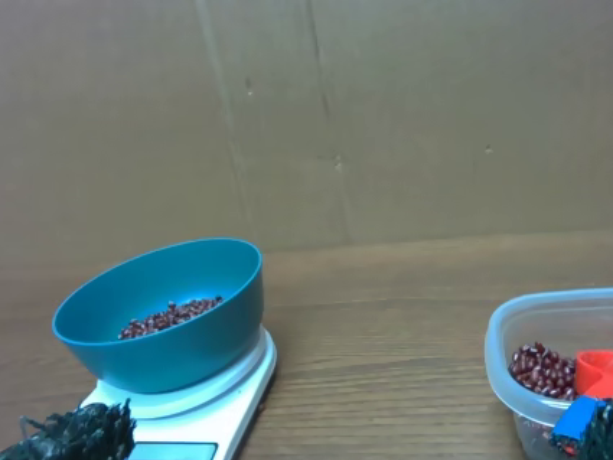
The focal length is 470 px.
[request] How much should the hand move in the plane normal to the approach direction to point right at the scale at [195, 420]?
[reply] You'd move 4.8 in left and 7.2 in down.
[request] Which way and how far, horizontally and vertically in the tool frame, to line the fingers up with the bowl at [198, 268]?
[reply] It's 6.3 in left and 5.1 in down.
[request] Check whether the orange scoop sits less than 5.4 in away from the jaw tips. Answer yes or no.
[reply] No.
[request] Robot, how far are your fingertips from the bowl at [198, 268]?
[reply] Looks like 15.6 in.
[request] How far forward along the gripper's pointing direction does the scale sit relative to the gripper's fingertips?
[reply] 7.5 in from the fingertips.
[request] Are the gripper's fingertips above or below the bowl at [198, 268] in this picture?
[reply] The gripper's fingertips appear below the bowl at [198, 268] in the picture.
